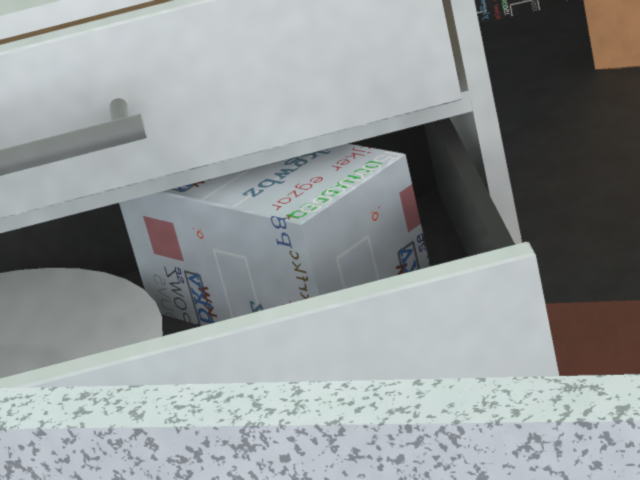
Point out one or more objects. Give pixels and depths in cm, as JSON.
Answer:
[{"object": "box", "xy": [277, 233], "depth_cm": 84.0}]

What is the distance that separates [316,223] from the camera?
2.730 ft

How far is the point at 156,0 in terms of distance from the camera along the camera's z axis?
3.504 ft

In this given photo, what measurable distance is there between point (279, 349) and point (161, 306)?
0.188 m

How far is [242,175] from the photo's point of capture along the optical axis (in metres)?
0.883

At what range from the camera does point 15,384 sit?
29.56 inches

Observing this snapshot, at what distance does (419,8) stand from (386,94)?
0.137ft

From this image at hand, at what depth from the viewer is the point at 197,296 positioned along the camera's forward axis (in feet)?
2.976

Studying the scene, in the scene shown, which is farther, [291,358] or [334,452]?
[291,358]

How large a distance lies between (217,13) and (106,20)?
0.158ft

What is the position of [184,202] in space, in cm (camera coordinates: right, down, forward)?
(-6.1, -1.7, 87.8)

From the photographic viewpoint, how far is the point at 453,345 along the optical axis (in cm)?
76.5

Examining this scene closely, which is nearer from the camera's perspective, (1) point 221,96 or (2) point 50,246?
(1) point 221,96

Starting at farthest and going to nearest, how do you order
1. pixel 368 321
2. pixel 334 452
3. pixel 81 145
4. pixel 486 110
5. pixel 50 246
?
pixel 50 246
pixel 486 110
pixel 81 145
pixel 368 321
pixel 334 452

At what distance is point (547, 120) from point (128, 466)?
9.815 ft

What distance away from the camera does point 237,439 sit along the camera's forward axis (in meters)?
0.488

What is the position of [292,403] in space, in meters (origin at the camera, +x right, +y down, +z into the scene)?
(-0.007, 0.041, 0.490)

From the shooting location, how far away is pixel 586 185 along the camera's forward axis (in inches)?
125.38
